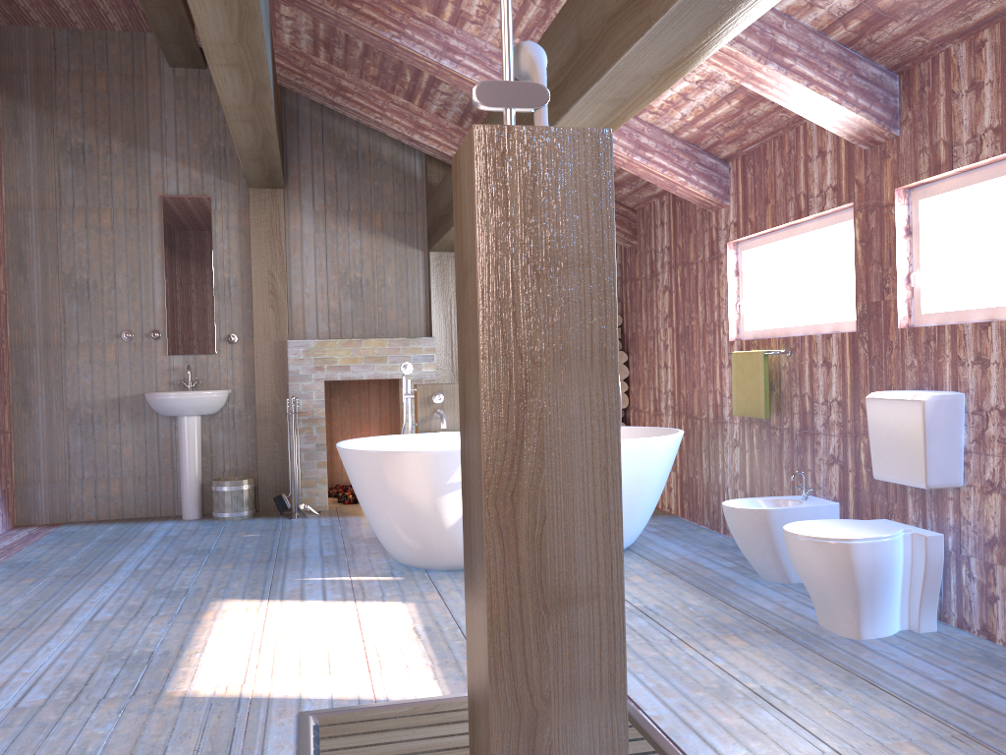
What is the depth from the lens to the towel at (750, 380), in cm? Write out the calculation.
Edges: (750, 350), (751, 417)
True size across the view: about 36.3 cm
Apparent size = sqrt((751 - 750)^2 + (417 - 350)^2) = 67 px
Focal length: about 870 px
Distance = focal length * true size / apparent size = 870 * 36.3 / 67 = 471.4 cm
